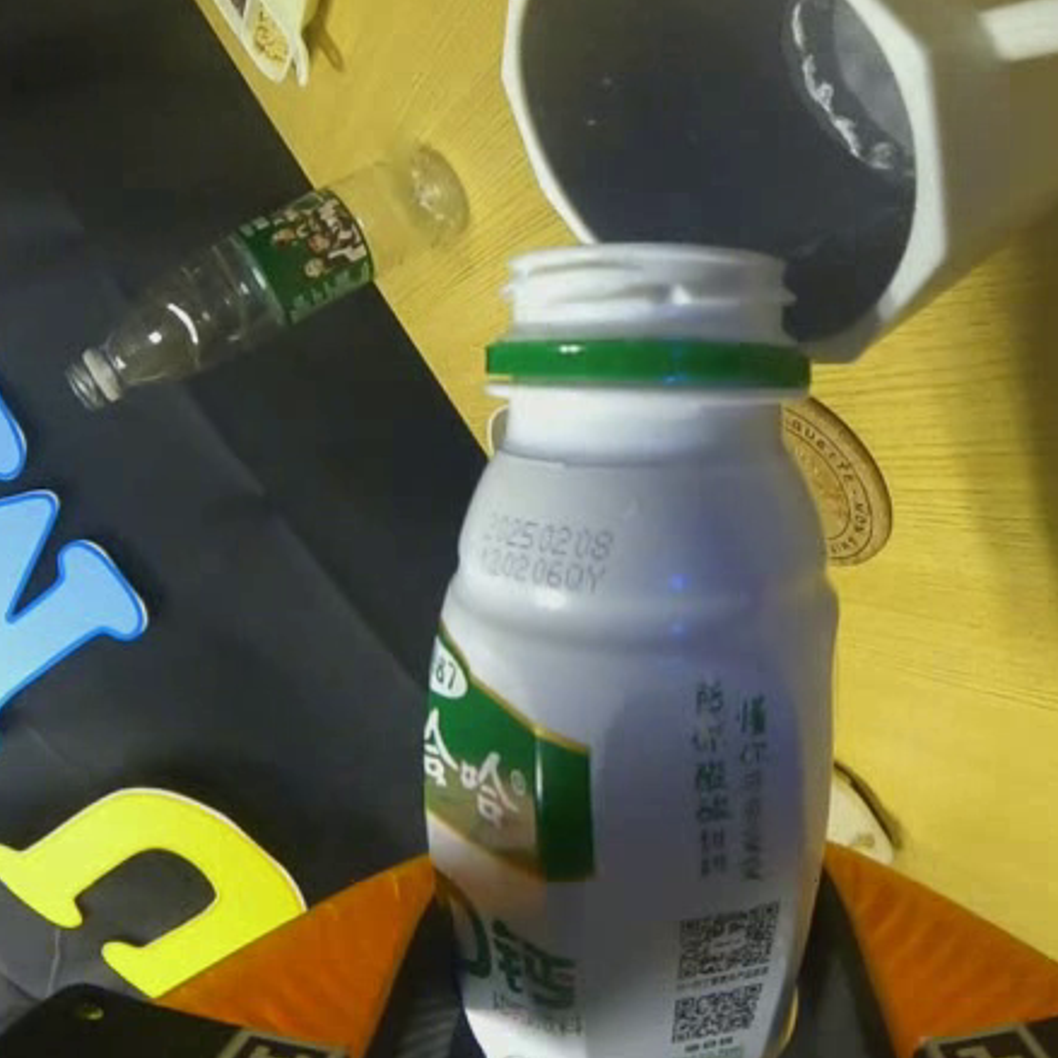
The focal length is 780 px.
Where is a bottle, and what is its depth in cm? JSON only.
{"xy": [639, 608], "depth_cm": 8.1}
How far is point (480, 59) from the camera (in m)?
0.260
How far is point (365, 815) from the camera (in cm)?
68.9
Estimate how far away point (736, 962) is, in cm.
9.0
